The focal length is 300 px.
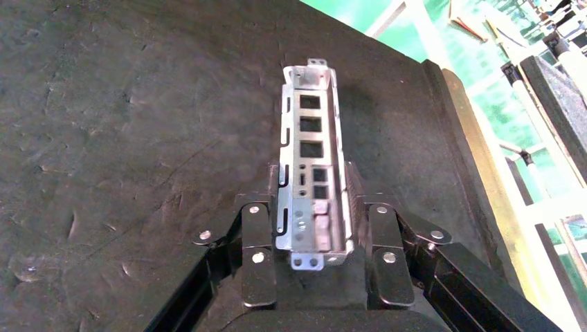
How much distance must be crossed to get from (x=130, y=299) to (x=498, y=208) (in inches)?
12.69

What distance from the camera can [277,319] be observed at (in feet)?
0.22

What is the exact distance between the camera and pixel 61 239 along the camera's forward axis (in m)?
0.11

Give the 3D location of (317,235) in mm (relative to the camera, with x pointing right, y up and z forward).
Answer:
(11, -32, 146)

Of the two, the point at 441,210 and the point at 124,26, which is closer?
the point at 124,26

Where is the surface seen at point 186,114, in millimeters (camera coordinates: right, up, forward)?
(-59, 30, 164)

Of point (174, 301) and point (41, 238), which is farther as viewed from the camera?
point (41, 238)

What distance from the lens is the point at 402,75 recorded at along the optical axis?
0.33 metres

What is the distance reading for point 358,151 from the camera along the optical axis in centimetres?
23.2

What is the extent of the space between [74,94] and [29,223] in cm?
6.2

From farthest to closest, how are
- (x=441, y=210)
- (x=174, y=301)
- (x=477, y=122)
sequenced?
1. (x=477, y=122)
2. (x=441, y=210)
3. (x=174, y=301)

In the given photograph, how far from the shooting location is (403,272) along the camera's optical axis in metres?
0.09

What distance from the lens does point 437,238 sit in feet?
0.34

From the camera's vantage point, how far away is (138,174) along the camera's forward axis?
136 mm

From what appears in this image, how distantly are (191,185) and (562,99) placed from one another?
1089 millimetres

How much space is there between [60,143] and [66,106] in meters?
0.02

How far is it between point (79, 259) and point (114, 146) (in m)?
0.05

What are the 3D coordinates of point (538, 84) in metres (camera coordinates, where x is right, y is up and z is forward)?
(0.698, 0.243, 0.850)

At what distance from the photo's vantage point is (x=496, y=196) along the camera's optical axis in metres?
0.30

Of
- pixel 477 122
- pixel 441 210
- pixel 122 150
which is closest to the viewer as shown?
pixel 122 150

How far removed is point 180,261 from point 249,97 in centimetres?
12.8

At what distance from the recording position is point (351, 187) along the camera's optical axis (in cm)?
14.1

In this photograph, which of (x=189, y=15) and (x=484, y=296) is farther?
(x=189, y=15)
